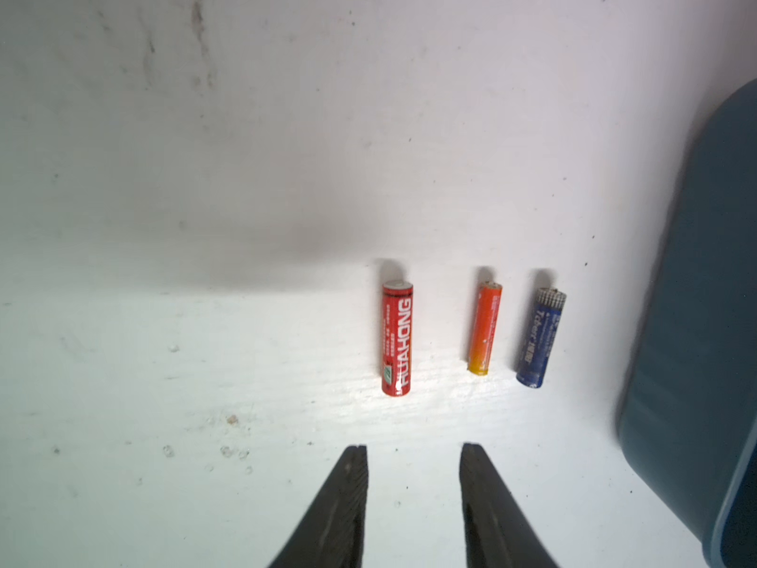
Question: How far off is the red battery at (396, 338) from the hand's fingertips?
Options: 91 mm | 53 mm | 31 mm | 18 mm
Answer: 53 mm

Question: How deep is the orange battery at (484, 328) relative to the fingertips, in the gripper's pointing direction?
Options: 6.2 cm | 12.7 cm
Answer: 6.2 cm

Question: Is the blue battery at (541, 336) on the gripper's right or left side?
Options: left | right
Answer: right

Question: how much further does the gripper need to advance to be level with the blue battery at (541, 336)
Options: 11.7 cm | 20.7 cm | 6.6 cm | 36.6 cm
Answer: 6.6 cm

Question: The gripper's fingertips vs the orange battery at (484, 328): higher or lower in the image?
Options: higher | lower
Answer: lower

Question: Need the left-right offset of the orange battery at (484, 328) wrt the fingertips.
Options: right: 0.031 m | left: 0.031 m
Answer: right: 0.031 m

